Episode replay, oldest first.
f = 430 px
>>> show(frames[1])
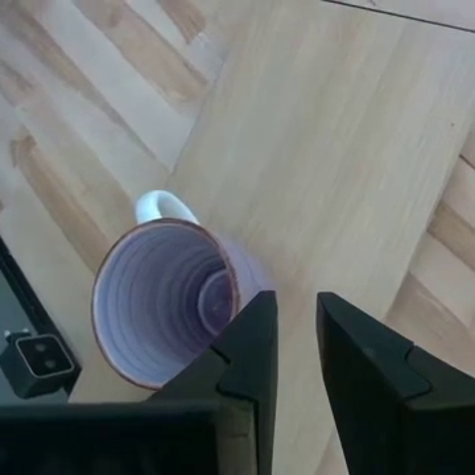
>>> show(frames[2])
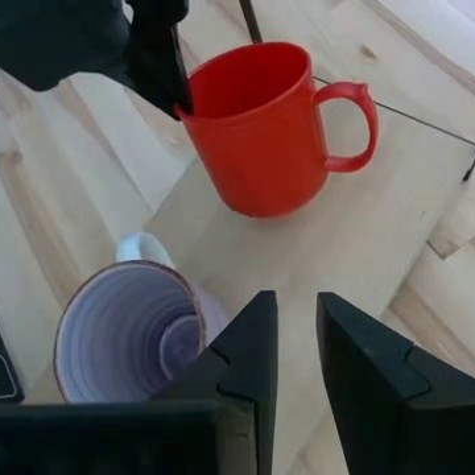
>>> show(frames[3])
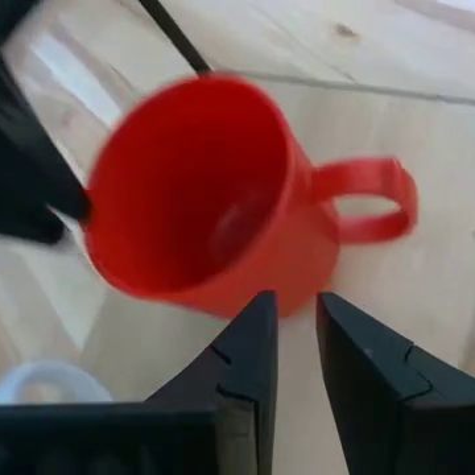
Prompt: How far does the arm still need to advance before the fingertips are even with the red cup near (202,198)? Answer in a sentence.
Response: The red cup near (202,198) lies ahead of the gripper tips, along the gripper axis, by 4.2 inches.

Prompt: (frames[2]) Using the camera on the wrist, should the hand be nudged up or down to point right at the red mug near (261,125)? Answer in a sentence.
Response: In the camera picture, the vertical way to aim at the red mug near (261,125) is up.

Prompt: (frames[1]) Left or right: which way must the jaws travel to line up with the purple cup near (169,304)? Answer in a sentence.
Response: With respect to the fingers, the purple cup near (169,304) is located on the left.

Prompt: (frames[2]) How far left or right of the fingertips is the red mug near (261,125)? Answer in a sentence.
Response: Measured sideways from the fingers, the position of the red mug near (261,125) is 0.6 inches to the left.

